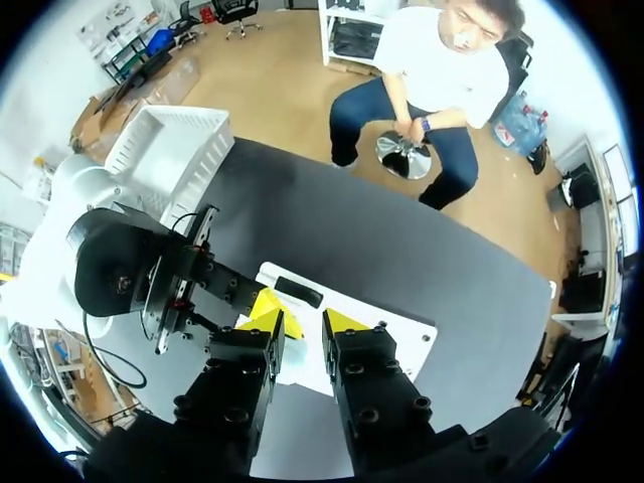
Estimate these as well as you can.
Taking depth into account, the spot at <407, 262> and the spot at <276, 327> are 27.4 centimeters apart.
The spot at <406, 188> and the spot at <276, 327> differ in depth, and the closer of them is the spot at <276, 327>.
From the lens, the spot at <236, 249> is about 33.4 centimeters away.
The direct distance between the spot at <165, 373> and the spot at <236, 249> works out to 31.6 centimeters.
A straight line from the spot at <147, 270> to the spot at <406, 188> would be 127.4 centimeters long.
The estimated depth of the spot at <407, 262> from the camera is 30.7 centimeters.
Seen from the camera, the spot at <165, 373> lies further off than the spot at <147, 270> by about 16.8 centimeters.
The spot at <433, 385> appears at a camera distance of 25.0 centimeters.
